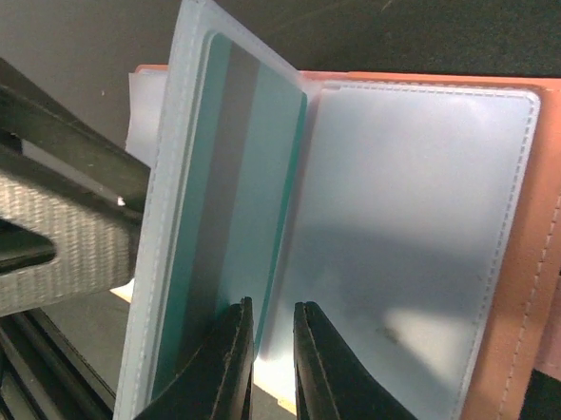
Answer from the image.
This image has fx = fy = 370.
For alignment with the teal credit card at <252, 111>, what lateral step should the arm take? Left: 0.005 metres
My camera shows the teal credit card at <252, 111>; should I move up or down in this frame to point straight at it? Up
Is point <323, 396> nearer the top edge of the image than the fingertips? No
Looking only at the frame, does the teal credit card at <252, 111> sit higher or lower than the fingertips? Higher
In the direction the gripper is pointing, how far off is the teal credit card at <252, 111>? ~0.007 metres
